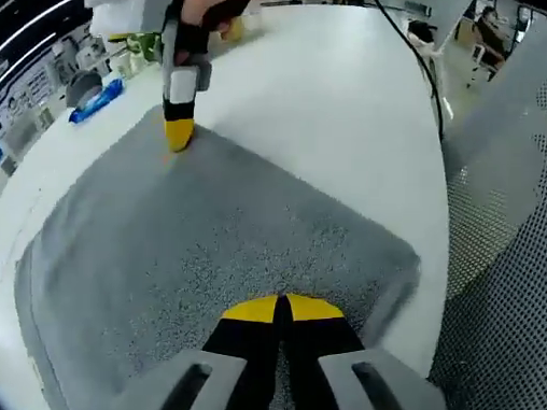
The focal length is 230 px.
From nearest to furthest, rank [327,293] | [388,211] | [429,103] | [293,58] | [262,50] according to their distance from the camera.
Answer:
1. [327,293]
2. [388,211]
3. [429,103]
4. [293,58]
5. [262,50]

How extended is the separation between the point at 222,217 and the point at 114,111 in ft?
1.346

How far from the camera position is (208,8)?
113 mm

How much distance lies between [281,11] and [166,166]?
3.846 feet

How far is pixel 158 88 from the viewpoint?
36.9cm

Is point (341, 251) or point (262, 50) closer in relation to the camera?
point (341, 251)

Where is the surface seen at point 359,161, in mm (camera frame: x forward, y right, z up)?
(180, 72, 36)

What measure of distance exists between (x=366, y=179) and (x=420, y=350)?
0.132 metres

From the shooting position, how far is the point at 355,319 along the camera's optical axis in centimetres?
11.2

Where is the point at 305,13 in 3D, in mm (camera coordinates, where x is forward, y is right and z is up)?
(748, 125, 859)

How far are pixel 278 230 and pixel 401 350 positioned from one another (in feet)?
0.367

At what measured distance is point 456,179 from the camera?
0.154 metres

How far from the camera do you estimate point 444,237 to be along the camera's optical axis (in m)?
0.128

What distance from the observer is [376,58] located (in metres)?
0.321

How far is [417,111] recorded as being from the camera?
214 millimetres

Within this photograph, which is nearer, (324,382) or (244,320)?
(324,382)

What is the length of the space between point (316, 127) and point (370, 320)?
0.586 feet

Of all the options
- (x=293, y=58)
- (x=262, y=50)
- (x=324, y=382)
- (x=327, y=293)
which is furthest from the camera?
(x=262, y=50)

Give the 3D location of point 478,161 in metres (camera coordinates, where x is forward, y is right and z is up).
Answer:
(0.137, 0.180, 0.035)

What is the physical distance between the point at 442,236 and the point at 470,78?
3520 millimetres

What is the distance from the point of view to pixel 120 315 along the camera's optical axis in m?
0.129

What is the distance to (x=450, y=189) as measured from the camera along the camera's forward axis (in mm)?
154

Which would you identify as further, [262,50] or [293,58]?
[262,50]
